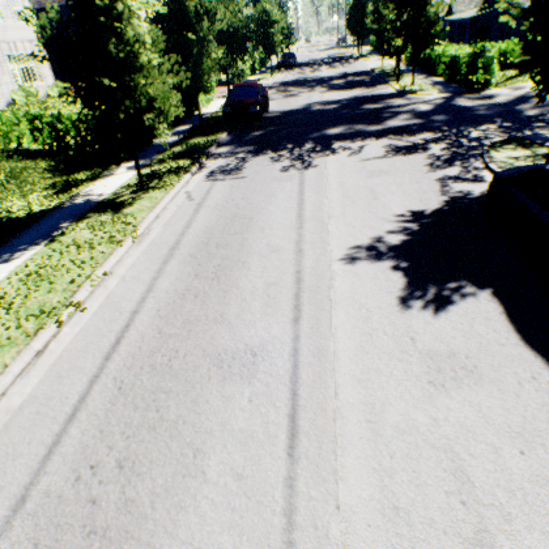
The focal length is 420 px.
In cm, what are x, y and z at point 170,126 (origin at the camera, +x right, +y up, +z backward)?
(-507, 725, -1999)

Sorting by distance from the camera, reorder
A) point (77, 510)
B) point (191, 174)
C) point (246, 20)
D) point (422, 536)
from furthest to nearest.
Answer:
point (246, 20)
point (191, 174)
point (77, 510)
point (422, 536)

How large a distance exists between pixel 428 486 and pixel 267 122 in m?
19.3

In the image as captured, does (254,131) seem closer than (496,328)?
No

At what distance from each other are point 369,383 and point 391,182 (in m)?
7.56

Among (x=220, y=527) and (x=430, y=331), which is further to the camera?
(x=430, y=331)

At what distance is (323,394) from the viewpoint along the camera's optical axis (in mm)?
5090

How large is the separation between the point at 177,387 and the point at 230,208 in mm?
6239

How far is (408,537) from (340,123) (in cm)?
1763

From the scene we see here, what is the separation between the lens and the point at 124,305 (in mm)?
7200

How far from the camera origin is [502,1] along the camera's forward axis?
946 centimetres

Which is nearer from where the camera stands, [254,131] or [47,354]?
[47,354]

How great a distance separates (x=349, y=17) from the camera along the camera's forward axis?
189 ft

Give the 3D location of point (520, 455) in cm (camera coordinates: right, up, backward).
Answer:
(240, -176, -421)

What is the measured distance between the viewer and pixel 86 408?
5.21 m

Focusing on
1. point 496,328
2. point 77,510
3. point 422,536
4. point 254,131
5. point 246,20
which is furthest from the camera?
point 246,20

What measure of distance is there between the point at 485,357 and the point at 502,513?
2.05 m

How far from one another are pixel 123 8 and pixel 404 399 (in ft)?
33.5

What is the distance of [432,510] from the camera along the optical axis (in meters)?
3.82

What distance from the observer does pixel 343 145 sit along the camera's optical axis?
15.2 meters

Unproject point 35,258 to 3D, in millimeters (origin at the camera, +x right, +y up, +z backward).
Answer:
(-5109, 366, -8808)

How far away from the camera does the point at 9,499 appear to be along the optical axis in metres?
4.23

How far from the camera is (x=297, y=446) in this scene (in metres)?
4.49
